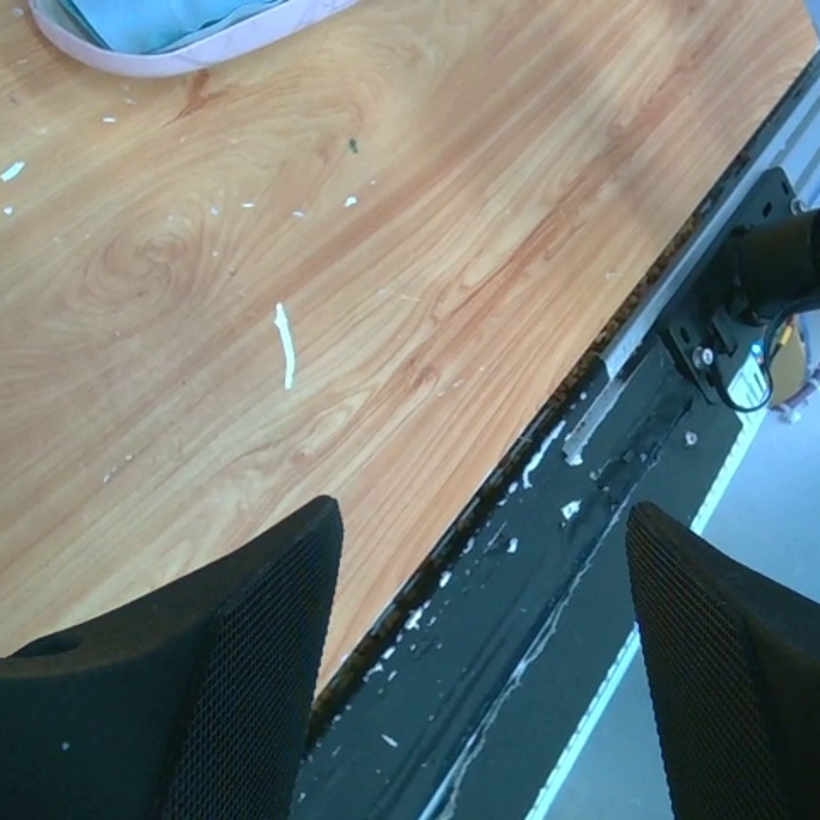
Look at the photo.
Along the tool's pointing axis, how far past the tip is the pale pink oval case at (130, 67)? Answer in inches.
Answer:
6.5 inches
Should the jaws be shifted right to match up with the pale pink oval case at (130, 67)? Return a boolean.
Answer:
False
